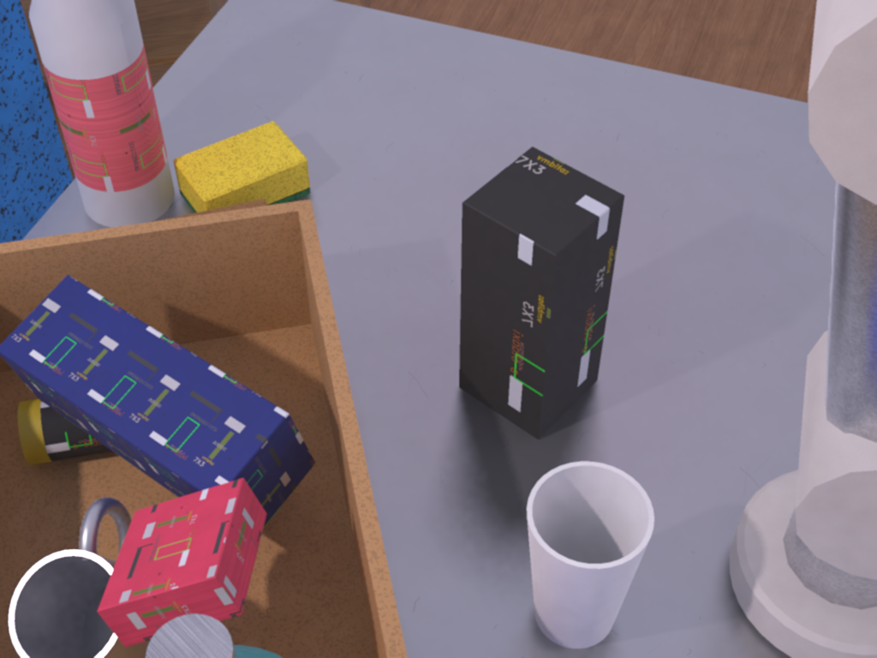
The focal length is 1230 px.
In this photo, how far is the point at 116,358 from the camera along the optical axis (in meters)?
0.766

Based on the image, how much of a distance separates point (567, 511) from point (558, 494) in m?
0.020

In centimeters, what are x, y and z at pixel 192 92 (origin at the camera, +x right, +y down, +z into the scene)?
(-22.8, -21.9, 114.3)

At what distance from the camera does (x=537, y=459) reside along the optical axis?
864mm

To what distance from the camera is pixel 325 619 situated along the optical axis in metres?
0.778

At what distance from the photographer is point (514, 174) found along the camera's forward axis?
2.581ft

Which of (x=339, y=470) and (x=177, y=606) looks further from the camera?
(x=339, y=470)

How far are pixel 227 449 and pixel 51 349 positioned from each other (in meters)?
0.144

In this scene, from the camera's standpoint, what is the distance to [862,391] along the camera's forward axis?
2.031 feet

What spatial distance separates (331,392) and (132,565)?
17.7 centimetres

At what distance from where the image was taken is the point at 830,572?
732 mm

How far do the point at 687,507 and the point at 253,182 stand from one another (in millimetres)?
432

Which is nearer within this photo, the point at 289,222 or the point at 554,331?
the point at 554,331

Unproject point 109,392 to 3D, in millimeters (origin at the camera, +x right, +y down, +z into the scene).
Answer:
(-201, 39, 754)

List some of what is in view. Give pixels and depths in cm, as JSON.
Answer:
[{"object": "cup", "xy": [587, 532], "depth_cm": 76.3}]

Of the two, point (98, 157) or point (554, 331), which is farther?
point (98, 157)

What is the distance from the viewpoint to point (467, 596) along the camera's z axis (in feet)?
2.598

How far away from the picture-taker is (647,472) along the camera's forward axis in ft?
2.809
